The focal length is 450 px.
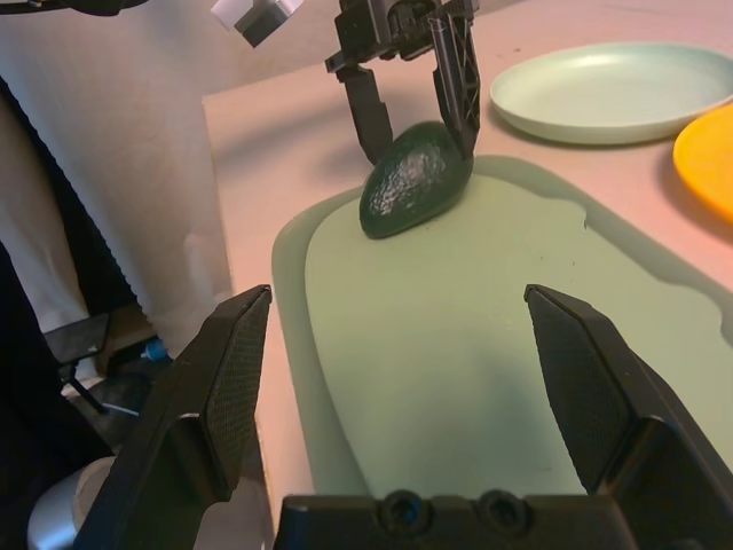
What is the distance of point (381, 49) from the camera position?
0.284 m

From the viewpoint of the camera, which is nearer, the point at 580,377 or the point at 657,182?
the point at 580,377

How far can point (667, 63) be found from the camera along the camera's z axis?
419mm

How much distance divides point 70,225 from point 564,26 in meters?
0.943

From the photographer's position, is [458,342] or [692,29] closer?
[458,342]

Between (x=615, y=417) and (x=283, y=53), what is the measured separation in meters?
0.887

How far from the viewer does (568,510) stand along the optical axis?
5.8cm

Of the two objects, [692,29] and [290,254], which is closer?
[290,254]

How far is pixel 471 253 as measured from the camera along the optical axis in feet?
0.936

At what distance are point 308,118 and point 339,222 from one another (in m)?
0.225

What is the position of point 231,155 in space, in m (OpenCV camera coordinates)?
(-0.135, -0.125, 0.474)

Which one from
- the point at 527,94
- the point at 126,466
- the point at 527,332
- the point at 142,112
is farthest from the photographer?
the point at 142,112

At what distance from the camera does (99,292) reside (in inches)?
39.61

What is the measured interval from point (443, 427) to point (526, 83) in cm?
38.9

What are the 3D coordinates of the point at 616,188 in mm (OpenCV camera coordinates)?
(177, -59, 309)

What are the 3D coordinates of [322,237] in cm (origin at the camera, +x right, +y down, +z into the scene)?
(-2.7, -2.6, 32.8)

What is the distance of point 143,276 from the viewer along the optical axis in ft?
3.311

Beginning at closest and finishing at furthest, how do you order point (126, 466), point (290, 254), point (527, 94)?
point (126, 466) < point (290, 254) < point (527, 94)

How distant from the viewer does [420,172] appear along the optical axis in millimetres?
298

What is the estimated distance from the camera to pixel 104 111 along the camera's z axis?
2.655 ft

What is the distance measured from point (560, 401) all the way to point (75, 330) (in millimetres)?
1105

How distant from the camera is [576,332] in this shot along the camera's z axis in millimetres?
98

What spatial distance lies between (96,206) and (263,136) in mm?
585
